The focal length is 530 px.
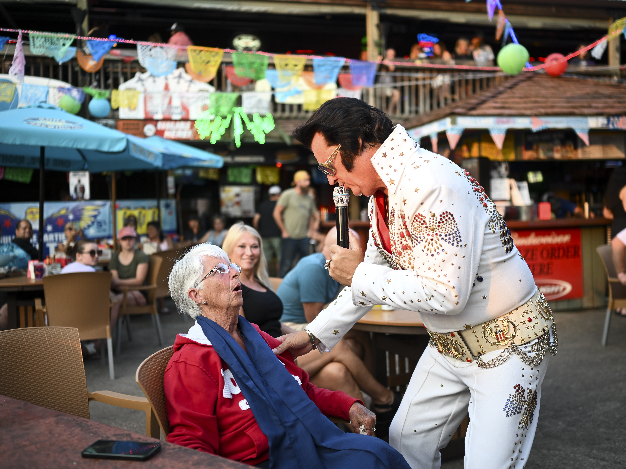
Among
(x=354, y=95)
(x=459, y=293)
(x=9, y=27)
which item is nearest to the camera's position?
(x=459, y=293)

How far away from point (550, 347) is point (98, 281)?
13.0ft

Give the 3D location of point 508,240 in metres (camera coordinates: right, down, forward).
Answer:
(0.61, 0.02, 1.66)

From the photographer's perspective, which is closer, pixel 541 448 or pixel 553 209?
pixel 541 448

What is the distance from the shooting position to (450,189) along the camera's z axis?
4.93 feet

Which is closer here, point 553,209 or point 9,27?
point 553,209

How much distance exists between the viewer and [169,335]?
635 cm

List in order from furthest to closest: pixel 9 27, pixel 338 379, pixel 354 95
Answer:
1. pixel 9 27
2. pixel 354 95
3. pixel 338 379

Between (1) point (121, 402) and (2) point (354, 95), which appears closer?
(1) point (121, 402)

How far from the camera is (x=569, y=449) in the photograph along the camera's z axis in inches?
121

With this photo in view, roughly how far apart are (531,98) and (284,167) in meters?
5.41

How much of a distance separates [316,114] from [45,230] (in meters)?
8.60

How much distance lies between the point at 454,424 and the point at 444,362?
0.26 meters

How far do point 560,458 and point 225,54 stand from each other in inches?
396

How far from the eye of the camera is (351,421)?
6.72 feet

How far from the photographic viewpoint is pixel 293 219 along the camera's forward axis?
27.6 feet

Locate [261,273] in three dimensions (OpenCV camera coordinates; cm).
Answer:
(-35, 26, 363)

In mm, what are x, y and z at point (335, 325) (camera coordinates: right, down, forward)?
(84, 340, 2000)

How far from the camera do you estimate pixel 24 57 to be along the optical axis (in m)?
8.64

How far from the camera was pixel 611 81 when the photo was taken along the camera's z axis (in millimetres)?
10483

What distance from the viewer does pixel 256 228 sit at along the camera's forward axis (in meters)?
9.80

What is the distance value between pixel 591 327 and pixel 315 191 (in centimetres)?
738

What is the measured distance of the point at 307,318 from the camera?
11.7ft
